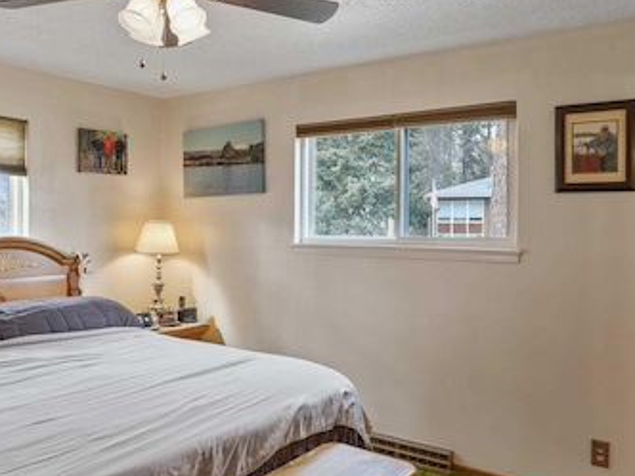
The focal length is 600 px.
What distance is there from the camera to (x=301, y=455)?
2272 mm

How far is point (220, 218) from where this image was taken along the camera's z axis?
14.2 ft

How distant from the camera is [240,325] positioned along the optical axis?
168 inches

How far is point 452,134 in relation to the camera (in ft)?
11.3

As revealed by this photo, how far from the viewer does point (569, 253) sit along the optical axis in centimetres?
305

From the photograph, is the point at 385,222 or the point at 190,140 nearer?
the point at 385,222

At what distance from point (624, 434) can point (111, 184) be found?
340cm

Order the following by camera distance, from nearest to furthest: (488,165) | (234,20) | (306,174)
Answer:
1. (234,20)
2. (488,165)
3. (306,174)

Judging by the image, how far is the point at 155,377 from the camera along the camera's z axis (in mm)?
2508

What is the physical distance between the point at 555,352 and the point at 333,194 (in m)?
1.60

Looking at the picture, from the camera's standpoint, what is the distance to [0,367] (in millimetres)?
2582

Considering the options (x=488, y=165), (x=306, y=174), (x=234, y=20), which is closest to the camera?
(x=234, y=20)

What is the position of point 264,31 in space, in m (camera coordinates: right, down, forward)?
(-0.27, -1.04, 2.91)

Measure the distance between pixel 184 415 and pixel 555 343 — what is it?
1.91 metres

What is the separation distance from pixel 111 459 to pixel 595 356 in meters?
2.28

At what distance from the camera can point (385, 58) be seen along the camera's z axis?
3516 mm

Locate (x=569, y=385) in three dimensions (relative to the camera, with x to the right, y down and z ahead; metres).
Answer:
(1.21, 0.70, 3.08)

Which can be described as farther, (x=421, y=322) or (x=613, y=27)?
(x=421, y=322)

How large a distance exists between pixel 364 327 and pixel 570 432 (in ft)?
3.93

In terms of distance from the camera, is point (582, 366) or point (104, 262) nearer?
point (582, 366)

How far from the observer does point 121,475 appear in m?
1.67

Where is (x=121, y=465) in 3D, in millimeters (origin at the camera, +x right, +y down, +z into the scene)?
(-540, 616, 1700)

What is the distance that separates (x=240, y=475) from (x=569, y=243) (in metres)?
1.96
